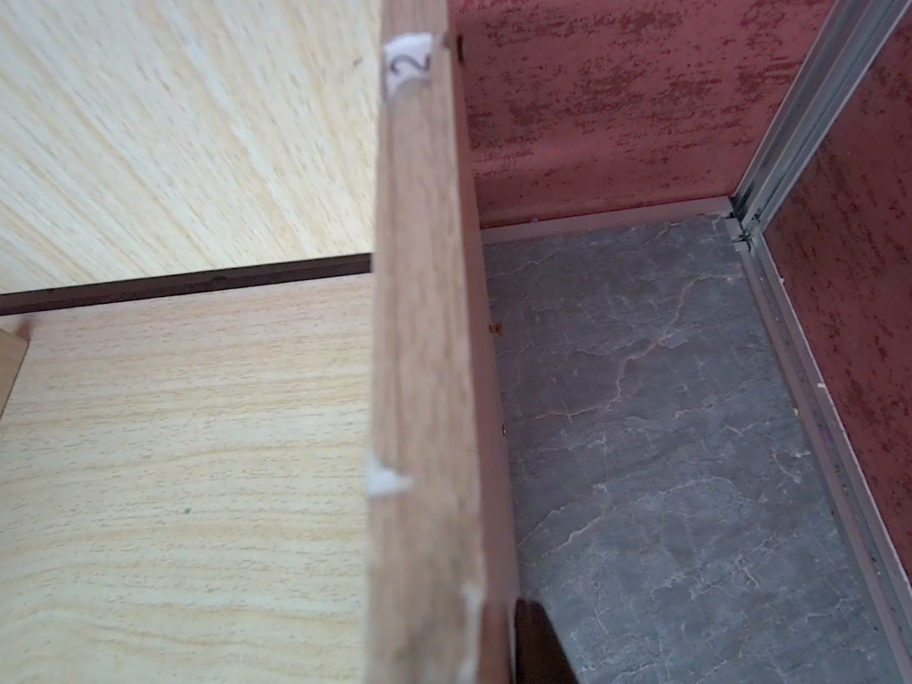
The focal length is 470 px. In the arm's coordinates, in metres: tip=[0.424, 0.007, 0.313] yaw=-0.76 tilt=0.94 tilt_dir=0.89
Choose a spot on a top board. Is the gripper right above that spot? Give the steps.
Top board: at (113, 122)
Going straight down, the gripper lands at: (498, 627)
Offset right in the image ≈ -0.089 m
Offset up in the image ≈ 0.105 m
Image right, in the arm's axes = (cos(yaw), sin(yaw)) = (cos(-0.76), sin(-0.76)) = (0.725, -0.689)
Image up, in the arm's axes = (-sin(yaw), cos(yaw)) = (0.689, 0.725)
Move = offset right · image right + offset up · image up = -0.089 · (0.725, -0.689) + 0.105 · (0.689, 0.725) = (0.008, 0.137) m
Target = tip + move = (0.424, 0.007) + (0.008, 0.137) = (0.432, 0.144) m
Length of the move = √(0.008² + 0.137²) = 0.137 m
Lined up (within 0.02 m)? 0.137 ≥ 0.02, so no
